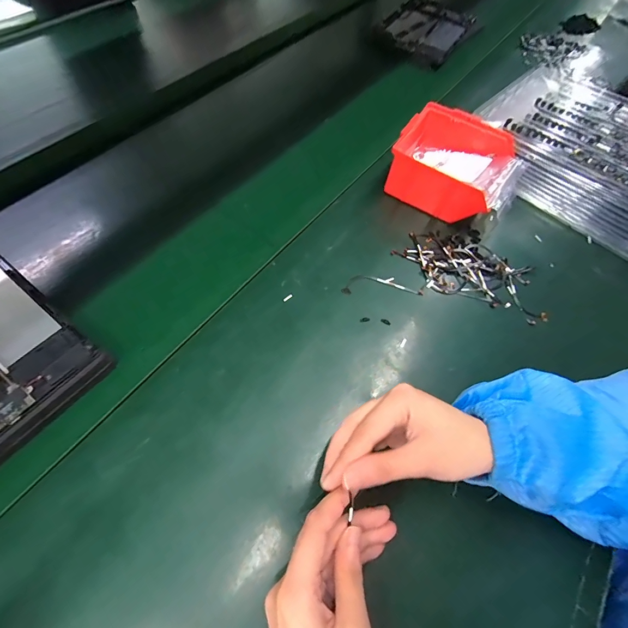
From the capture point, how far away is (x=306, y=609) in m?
0.19

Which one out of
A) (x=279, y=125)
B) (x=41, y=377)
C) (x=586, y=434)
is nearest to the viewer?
(x=586, y=434)

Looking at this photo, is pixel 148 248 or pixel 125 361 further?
pixel 148 248

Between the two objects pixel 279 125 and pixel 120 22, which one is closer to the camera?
pixel 279 125

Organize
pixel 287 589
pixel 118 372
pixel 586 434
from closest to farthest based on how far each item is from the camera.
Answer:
1. pixel 287 589
2. pixel 586 434
3. pixel 118 372

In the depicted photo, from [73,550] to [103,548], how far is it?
0.063 ft

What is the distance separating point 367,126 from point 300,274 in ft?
0.76

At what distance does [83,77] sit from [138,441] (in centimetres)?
82.9

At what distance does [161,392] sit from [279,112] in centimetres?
48.5

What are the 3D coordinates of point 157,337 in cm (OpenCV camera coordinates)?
(-16.0, 2.4, 36.1)

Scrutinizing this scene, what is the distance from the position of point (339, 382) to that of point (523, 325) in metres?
0.21

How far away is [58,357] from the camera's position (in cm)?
30.8

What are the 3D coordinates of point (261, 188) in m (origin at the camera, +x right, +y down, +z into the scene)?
(-0.064, -0.154, 0.435)

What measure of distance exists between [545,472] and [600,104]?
525 millimetres

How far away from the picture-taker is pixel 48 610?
236 mm

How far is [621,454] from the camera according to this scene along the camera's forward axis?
242 mm

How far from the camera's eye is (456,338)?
0.37 meters

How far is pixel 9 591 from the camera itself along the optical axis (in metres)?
0.24

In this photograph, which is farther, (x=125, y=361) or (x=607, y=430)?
(x=125, y=361)

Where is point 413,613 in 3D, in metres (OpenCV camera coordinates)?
(0.097, 0.292, 0.344)

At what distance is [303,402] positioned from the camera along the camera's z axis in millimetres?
324

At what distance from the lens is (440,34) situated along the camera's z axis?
0.65m

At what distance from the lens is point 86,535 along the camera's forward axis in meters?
0.26
